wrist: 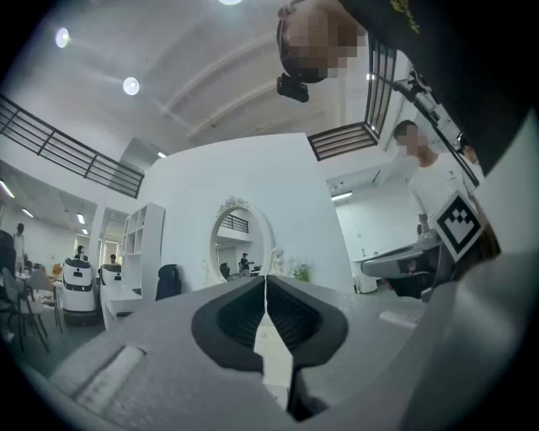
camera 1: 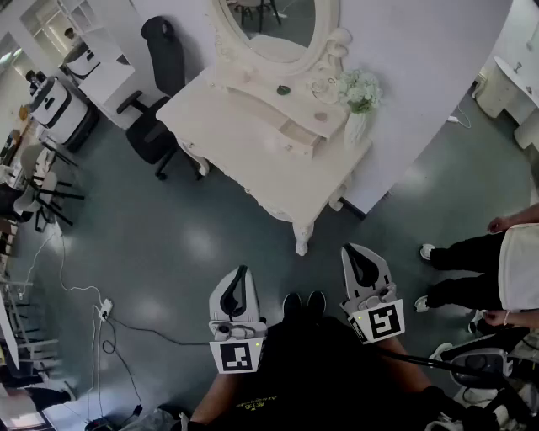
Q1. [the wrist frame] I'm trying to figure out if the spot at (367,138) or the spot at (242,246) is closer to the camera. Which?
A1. the spot at (242,246)

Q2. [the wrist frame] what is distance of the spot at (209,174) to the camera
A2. 1.28 m

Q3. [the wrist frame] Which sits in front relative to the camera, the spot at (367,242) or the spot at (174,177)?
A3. the spot at (174,177)

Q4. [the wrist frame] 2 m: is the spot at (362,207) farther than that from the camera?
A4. yes

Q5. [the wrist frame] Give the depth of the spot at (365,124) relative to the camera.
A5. 2.46 m

